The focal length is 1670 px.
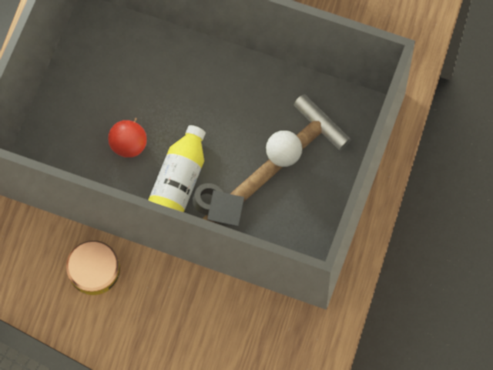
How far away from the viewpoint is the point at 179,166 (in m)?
2.713

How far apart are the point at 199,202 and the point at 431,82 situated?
45.4cm

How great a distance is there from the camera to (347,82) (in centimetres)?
282.2

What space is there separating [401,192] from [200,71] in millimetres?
399

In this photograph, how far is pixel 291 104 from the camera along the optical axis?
2.810m

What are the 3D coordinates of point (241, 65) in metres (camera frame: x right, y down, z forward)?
(-0.009, -0.202, 2.835)

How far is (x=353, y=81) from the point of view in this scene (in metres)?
2.812

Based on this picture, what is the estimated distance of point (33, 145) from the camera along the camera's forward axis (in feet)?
9.168

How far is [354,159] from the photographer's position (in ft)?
9.107

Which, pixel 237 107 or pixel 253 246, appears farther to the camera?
pixel 237 107

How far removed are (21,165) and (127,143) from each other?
0.233 m

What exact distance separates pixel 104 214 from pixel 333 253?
390mm

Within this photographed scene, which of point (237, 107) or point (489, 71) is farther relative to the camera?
point (489, 71)

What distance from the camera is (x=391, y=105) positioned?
2.578m

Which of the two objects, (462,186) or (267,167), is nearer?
(267,167)

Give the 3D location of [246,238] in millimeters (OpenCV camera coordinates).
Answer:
(1, 80, 2507)

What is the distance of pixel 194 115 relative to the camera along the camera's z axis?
2.807m
